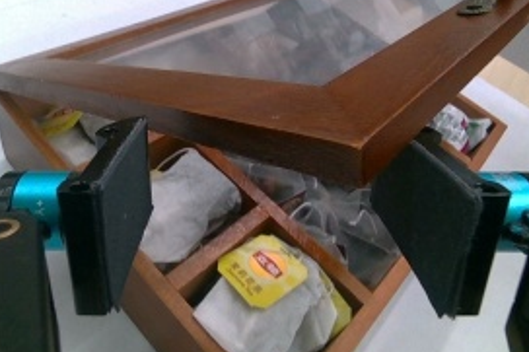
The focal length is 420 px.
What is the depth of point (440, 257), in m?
0.075
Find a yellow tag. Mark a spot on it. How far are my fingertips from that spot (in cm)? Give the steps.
Where the fingertips would meet: pixel (261, 171), depth: about 11.4 cm
Yellow tag: pixel (261, 267), depth: about 17.5 cm
Ahead = object depth - fingertip depth = 17.5 - 11.4 = 6.1 cm
Right of the fingertips: about 0.5 cm
Down from the fingertips: about 4.4 cm
Straight-line distance = sqrt(ahead^2 + right^2 + down^2) = sqrt(6.1^2 + 0.5^2 + 4.4^2) = 7.5 cm
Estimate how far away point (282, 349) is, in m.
0.154
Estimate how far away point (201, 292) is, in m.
0.173
